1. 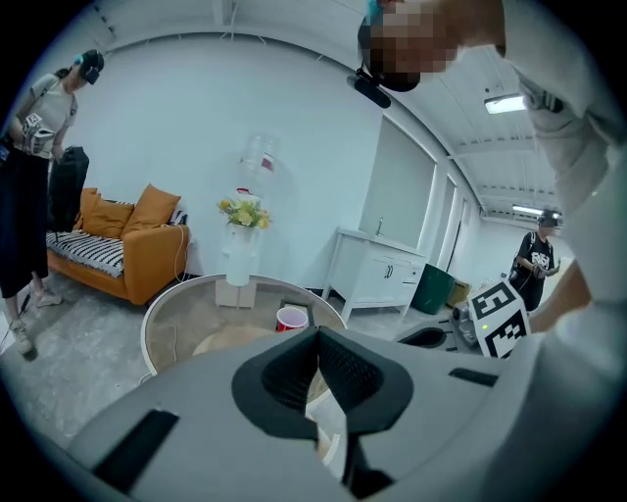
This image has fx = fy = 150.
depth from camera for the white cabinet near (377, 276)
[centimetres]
124 centimetres.
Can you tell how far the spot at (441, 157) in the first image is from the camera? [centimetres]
202 centimetres.
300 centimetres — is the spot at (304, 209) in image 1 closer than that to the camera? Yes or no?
Yes.
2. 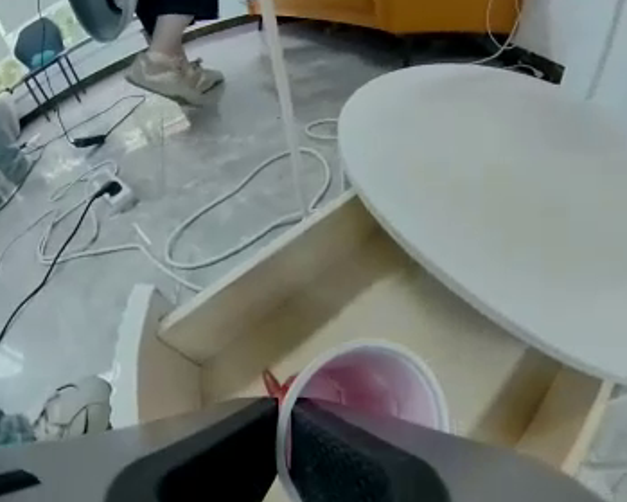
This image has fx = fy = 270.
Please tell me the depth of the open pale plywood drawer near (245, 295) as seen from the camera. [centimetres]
21 centimetres.
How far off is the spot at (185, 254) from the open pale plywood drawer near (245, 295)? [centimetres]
28 centimetres.
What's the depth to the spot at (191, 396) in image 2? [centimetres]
18 centimetres.
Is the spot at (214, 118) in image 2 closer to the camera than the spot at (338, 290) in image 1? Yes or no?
Yes.
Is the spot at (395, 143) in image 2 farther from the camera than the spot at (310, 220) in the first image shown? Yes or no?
No.
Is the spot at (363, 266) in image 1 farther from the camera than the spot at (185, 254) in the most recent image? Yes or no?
Yes.
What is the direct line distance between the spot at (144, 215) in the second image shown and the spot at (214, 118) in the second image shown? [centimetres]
42 centimetres.
